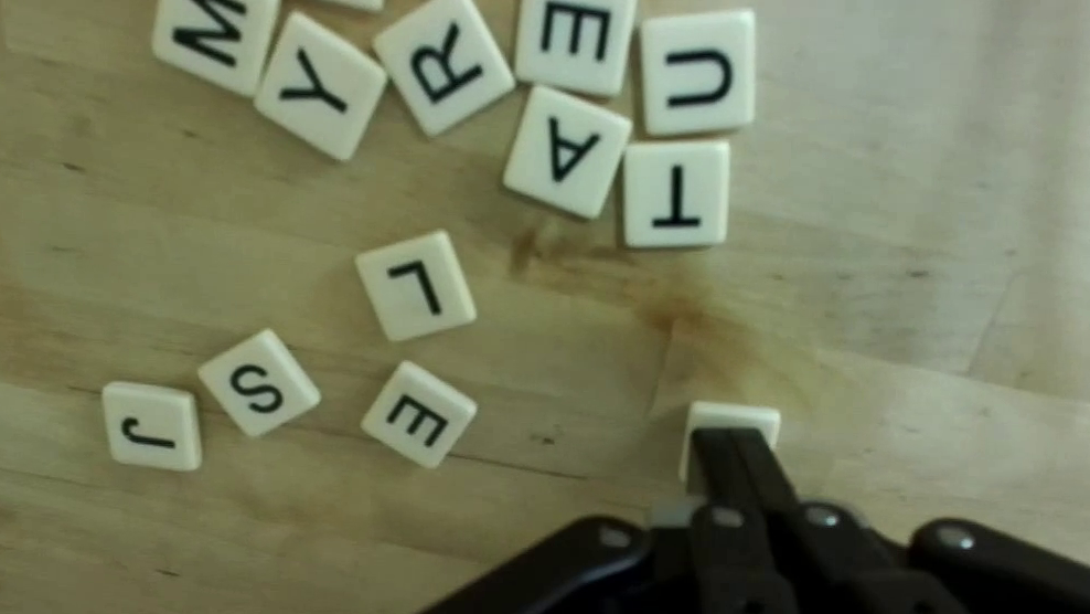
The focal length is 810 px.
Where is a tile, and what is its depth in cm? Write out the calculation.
Position in the image: (573, 136)
Endpoints: (547, 203), (584, 102)
Apparent span = √((584 − 547)² + (203 − 102)²) = 108 px
Real span ≈ 1.9 cm
Distance from the camera = focal length × real span / apparent span = 810 × 1.9 / 108 = 14.2 cm
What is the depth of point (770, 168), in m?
0.148
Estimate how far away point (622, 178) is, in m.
0.150
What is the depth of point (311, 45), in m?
0.139
